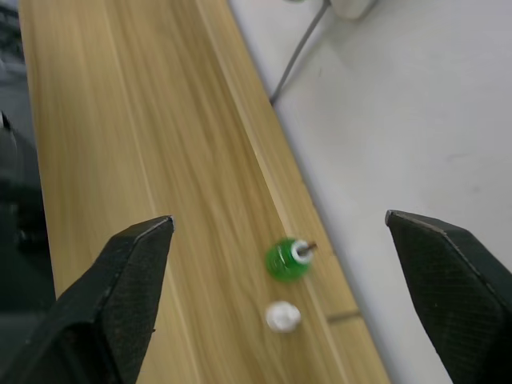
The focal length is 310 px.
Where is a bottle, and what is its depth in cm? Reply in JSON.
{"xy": [288, 259], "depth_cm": 31.5}
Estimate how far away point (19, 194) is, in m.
0.424
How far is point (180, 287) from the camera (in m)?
0.306
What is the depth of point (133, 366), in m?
0.069
